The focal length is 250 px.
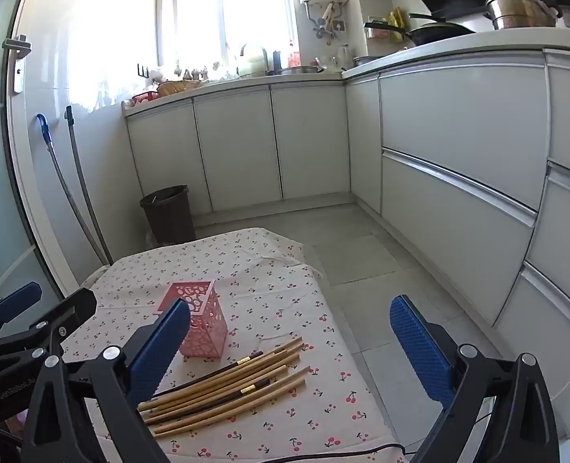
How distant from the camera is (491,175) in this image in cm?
42.1

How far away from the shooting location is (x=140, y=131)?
111.1 cm

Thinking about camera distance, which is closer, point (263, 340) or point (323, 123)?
point (263, 340)

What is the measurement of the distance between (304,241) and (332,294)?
15.37 inches

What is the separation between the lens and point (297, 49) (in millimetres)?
1472

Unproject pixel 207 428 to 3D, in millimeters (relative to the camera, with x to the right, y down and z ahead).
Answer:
(-100, 249, 230)

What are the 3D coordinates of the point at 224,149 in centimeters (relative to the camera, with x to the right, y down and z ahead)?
(-31.7, -43.0, 123.8)

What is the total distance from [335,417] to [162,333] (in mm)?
261

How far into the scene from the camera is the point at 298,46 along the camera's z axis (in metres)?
1.459

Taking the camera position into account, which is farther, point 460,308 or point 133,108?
point 133,108

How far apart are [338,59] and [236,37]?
792 millimetres

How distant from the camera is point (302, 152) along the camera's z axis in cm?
130.2

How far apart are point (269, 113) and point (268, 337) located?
1126 millimetres

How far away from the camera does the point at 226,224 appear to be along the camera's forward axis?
140.9 cm

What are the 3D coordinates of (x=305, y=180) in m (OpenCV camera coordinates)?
(0.116, -0.285, 1.379)

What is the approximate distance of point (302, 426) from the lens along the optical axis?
230 millimetres

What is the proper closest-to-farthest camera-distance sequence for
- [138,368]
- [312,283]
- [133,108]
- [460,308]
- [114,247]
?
[138,368], [312,283], [460,308], [114,247], [133,108]

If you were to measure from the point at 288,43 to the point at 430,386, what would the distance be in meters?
2.044

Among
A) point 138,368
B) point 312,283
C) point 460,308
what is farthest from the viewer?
point 460,308

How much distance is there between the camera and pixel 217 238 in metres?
0.682

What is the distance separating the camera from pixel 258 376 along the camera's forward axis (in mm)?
300

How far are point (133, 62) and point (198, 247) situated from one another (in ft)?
4.490

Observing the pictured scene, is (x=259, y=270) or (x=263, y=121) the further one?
(x=263, y=121)
